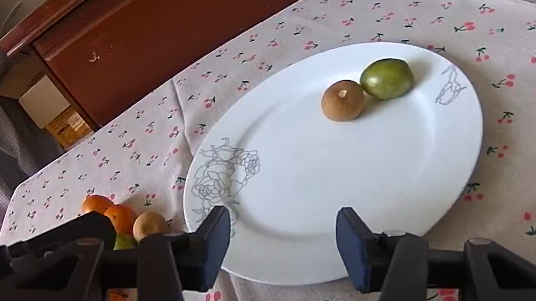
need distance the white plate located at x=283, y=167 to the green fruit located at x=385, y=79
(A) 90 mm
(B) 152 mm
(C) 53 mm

(A) 90 mm

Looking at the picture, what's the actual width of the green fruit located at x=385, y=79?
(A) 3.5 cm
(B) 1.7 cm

(A) 3.5 cm

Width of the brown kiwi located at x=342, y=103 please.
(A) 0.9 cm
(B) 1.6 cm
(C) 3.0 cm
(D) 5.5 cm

(C) 3.0 cm

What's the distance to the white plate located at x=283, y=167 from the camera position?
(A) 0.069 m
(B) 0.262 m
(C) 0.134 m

(B) 0.262 m

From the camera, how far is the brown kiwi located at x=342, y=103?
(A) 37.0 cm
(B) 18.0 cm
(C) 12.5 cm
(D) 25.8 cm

(D) 25.8 cm

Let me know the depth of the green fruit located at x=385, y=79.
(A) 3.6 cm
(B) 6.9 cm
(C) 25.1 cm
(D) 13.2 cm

(C) 25.1 cm

